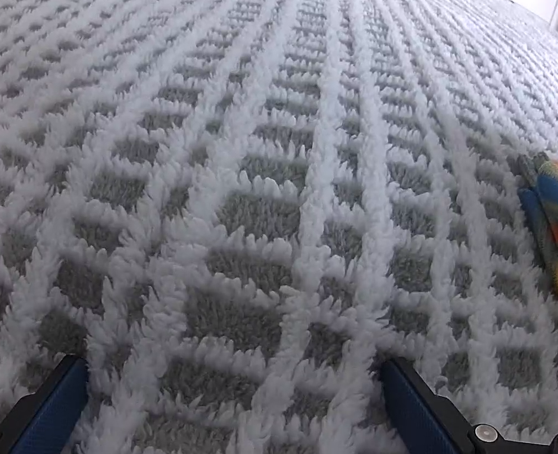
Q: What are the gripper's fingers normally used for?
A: They are used for grasping and holding objects.
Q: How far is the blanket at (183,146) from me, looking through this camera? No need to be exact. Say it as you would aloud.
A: Twelve centimetres
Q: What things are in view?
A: A fluffy grey and white fabric with a grid pattern, part of a multicoloured item at the right edge, and two dark blue gripper fingers.
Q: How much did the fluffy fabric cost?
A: Can't tell from the photo.
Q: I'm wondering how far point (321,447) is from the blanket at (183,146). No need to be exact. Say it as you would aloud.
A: Eleven centimetres
